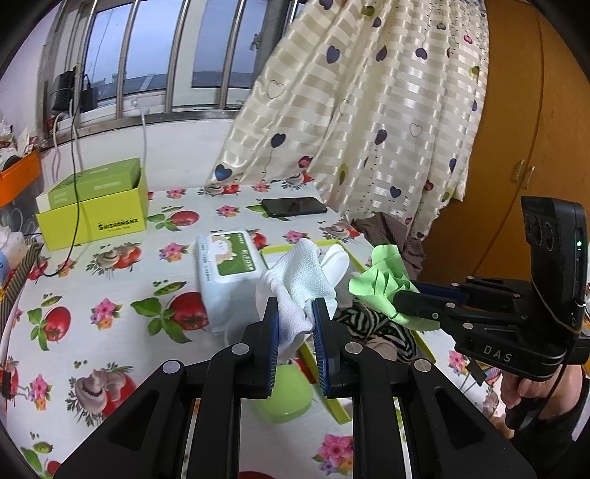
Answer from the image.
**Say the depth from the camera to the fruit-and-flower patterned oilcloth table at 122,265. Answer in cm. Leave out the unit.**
31.4

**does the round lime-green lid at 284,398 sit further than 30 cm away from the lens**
No

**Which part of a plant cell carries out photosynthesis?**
The chloroplast

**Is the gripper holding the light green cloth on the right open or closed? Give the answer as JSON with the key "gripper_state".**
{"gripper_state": "closed"}

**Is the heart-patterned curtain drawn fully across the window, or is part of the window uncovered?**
Part of the window is uncovered

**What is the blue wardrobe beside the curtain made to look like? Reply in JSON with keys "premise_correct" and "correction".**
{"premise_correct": false, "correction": "The wardrobe beside the curtain is orange-brown, with a wood-like look, not blue."}

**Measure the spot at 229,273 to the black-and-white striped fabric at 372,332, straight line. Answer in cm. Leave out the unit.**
19.5

